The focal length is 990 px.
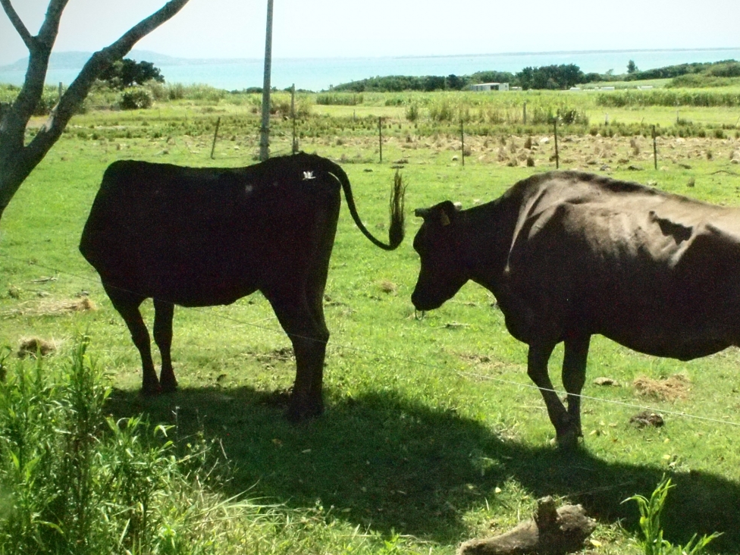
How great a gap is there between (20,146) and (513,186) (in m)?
4.31

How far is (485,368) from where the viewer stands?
30.6 feet

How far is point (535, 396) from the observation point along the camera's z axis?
8.53 m

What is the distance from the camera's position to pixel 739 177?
46.4ft

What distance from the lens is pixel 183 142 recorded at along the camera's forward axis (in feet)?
51.8

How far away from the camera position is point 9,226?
13.9m

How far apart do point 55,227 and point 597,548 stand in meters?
9.94

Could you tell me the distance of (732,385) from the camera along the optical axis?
28.0 ft

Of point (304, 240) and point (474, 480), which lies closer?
point (474, 480)

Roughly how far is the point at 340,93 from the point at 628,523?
18.0 m

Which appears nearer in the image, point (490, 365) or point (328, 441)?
point (328, 441)

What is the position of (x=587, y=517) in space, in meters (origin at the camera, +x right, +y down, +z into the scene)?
(1.37, 1.52, 6.11)

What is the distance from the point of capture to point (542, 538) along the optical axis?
5.98 m

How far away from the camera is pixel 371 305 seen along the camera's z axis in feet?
37.5

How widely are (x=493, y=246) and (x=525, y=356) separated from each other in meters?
1.57

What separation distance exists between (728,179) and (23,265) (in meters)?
9.74

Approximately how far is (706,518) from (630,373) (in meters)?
2.81

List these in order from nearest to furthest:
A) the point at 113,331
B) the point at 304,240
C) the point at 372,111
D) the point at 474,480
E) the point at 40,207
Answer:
1. the point at 474,480
2. the point at 304,240
3. the point at 113,331
4. the point at 40,207
5. the point at 372,111

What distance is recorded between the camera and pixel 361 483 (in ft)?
23.3

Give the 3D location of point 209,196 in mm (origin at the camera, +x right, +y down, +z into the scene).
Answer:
(-1370, -692, 8728)

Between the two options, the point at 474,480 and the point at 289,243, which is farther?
the point at 289,243

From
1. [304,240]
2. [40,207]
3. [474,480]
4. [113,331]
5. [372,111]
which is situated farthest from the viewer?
[372,111]

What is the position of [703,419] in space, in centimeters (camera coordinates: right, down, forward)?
(263, 112, 759)
